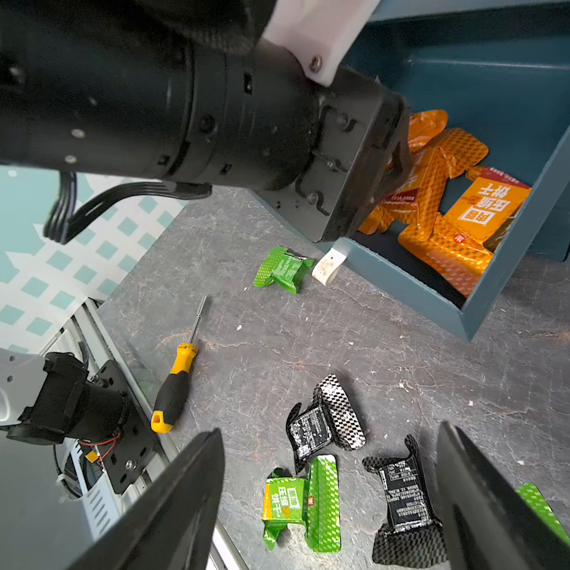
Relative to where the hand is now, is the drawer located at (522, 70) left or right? right
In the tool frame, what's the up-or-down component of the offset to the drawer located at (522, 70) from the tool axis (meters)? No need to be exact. up: 0.11
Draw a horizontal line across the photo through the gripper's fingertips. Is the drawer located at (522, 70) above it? yes
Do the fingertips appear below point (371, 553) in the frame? no
